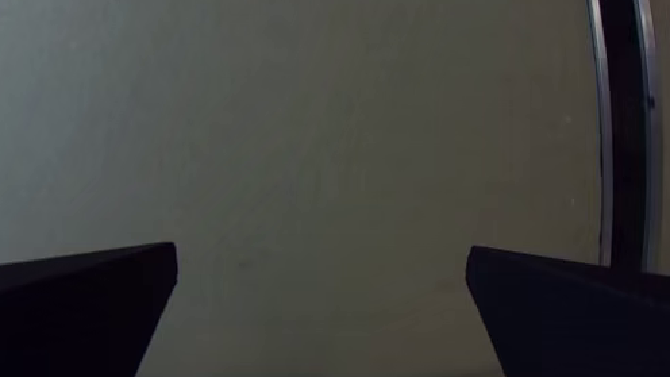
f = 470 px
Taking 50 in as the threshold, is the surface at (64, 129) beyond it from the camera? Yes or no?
no
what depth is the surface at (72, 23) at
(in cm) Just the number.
55
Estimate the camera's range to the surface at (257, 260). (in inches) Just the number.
23
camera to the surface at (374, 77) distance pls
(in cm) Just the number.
56
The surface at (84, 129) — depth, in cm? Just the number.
57
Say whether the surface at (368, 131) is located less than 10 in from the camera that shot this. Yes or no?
no
